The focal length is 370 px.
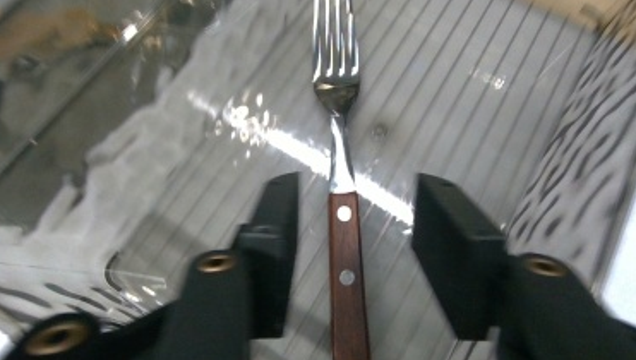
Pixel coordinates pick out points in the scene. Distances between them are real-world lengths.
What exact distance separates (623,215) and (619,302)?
0.024 metres

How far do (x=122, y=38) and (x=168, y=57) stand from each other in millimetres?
25

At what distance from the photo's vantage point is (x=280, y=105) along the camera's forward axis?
0.639ft

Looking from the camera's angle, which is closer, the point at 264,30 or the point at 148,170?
the point at 148,170

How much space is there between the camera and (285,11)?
211mm

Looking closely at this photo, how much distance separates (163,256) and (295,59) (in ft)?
0.398

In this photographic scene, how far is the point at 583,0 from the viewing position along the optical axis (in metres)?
0.202

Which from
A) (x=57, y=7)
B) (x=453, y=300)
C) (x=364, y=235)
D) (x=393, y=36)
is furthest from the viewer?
(x=393, y=36)

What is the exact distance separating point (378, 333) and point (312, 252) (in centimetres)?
4.5

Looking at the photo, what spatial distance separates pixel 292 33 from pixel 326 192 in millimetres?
94

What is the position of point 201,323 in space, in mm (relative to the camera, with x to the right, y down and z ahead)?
(-17, 21, 55)

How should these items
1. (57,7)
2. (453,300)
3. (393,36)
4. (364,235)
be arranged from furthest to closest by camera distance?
(393,36)
(364,235)
(57,7)
(453,300)

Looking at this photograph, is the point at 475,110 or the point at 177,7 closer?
the point at 475,110

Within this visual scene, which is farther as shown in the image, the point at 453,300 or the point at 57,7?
the point at 57,7

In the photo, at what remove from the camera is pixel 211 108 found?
0.195 metres

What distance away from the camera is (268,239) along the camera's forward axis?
0.248 feet

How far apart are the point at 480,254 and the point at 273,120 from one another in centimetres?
14.0

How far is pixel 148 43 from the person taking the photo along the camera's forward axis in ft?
0.673

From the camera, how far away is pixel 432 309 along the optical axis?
16.3cm

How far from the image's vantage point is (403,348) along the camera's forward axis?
159 millimetres

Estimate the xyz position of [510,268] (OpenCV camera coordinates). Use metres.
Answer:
(0.036, 0.017, 0.069)

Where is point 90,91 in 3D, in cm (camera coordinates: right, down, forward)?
(-11.9, -4.6, 19.2)

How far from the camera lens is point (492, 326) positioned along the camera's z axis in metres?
0.075
